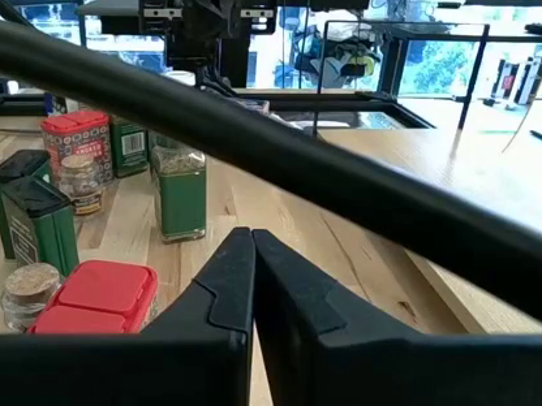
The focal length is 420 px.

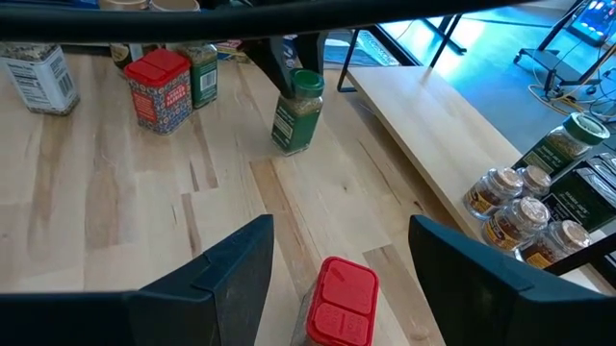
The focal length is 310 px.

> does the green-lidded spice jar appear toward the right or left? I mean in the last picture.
right
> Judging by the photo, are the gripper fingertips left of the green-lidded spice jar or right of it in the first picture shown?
right
